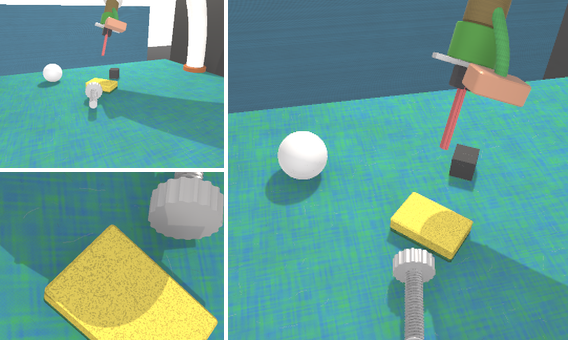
Estimate how far from the lens the bolt located at (187, 197) is. Use a full sentence.
The bolt located at (187, 197) sits 17.6 centimeters from the camera.
Can you tell how far the point at (142, 275) is from the camera? Use a full sentence.
The camera is separated from the point at (142, 275) by 17.4 centimeters.
What's the depth to the point at (114, 270)? Use a full sentence.
From where the picture was taken, the point at (114, 270) is about 17.1 centimeters away.
Estimate depth: the sponge located at (132, 311). Use a full sentence.
The sponge located at (132, 311) sits 16.5 centimeters from the camera.
The sponge located at (132, 311) from the point at (92, 198), distance? Use a full sentence.
In the real scene, the sponge located at (132, 311) and the point at (92, 198) are separated by 8.8 centimeters, point to point.
